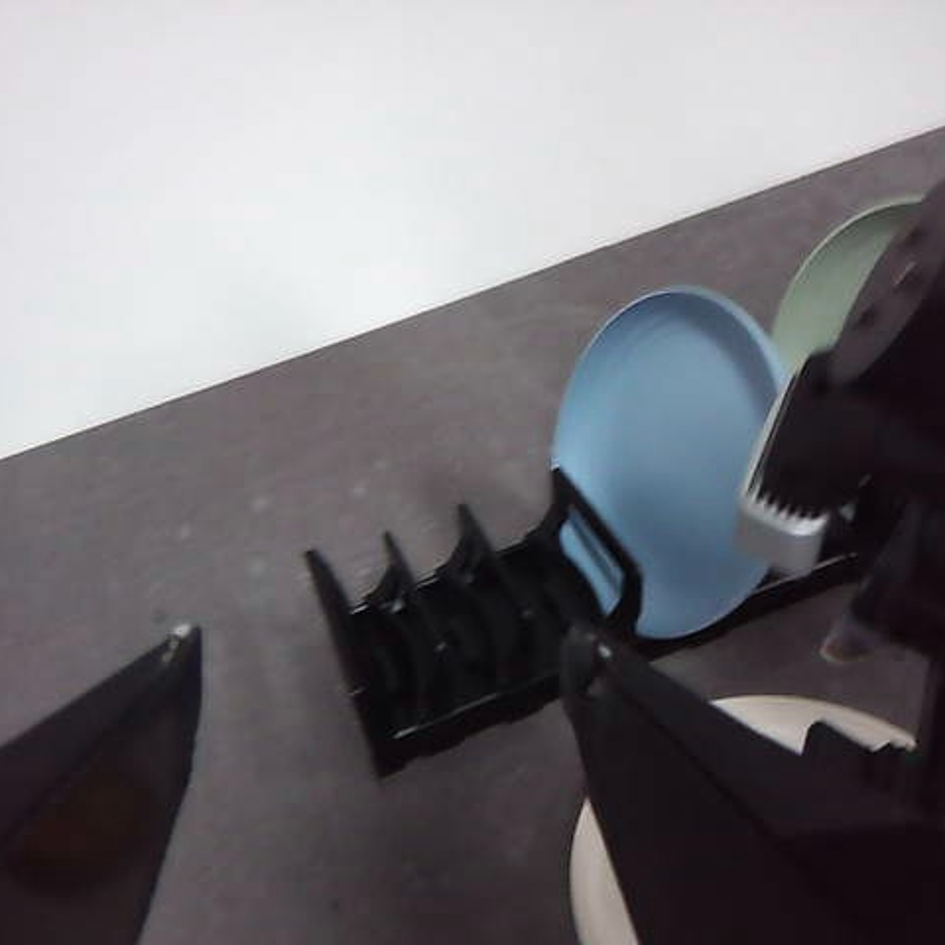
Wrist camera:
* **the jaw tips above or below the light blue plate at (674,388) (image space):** Below
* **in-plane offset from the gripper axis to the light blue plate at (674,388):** Right 17.4 cm, down 6.9 cm
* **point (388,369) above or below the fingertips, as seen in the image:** Above
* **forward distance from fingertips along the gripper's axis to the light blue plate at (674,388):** 40.8 cm
